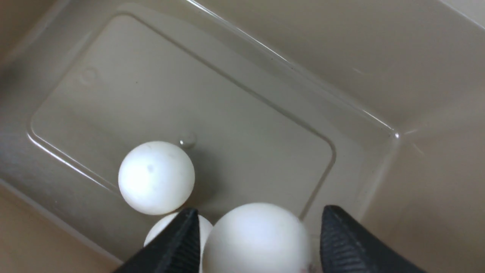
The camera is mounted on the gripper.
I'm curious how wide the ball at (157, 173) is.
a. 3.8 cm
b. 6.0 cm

a.

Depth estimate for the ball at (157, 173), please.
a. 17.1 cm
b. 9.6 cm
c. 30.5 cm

a.

